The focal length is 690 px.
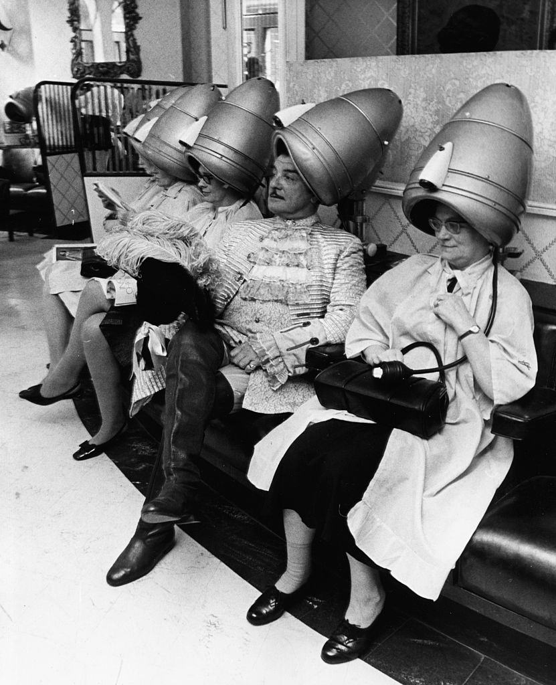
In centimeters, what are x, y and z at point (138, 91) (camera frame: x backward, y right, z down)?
(-472, -95, -172)

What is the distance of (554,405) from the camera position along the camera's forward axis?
1724 mm

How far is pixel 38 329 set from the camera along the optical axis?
4.61 m

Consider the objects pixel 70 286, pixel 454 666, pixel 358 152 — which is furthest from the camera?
pixel 70 286

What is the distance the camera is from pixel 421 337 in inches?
77.0

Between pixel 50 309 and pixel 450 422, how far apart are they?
2.13 m

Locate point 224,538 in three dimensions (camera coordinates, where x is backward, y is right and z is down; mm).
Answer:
(-2355, -183, 670)

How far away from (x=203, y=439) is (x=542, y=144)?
4.68 feet

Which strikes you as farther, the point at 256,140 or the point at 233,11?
the point at 233,11

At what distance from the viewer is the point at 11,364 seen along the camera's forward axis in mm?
3971

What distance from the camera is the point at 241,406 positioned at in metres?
2.30

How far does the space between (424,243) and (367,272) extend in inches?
11.0

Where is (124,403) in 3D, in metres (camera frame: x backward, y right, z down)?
(-3.00, -0.67, 0.26)

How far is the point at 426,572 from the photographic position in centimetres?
159

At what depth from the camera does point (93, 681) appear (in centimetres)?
173

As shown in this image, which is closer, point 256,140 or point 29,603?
point 29,603

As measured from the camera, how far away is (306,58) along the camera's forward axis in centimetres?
314

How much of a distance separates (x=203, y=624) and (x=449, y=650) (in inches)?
26.2

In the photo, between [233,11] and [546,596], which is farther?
[233,11]

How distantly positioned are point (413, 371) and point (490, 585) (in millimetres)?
556

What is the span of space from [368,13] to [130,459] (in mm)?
2097

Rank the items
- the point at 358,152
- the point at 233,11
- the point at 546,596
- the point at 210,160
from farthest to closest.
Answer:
1. the point at 233,11
2. the point at 210,160
3. the point at 358,152
4. the point at 546,596

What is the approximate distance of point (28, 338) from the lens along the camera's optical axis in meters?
4.41
